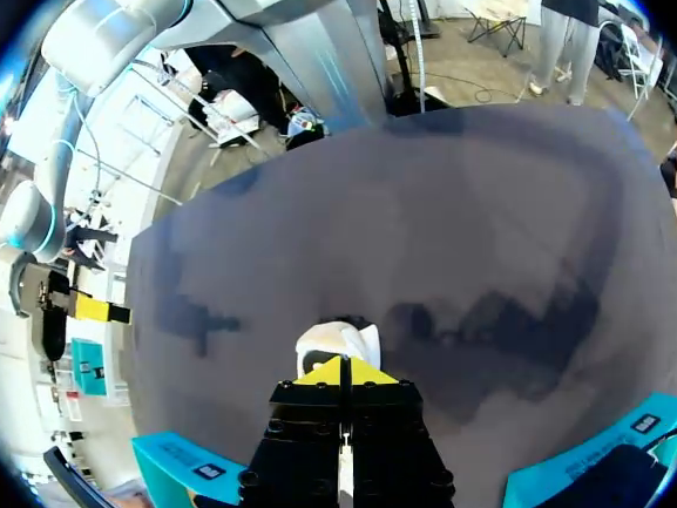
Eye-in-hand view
Camera-to-spot at pixel x=462, y=303 range? about 0.302 m
How long would a straight line from the spot at pixel x=462, y=303 to the shoe at x=336, y=343 be? about 0.186 m
Distance of the shoe at x=336, y=343 from the lens? about 0.230 m
Can you tell how much farther the camera is from the spot at pixel x=499, y=123 than from the spot at pixel x=325, y=424? about 0.280 m
When you look at this photo, can you tell me which of the two, the spot at pixel x=446, y=175 or the spot at pixel x=500, y=96, is positioned farther away from the camera that took it? the spot at pixel x=500, y=96
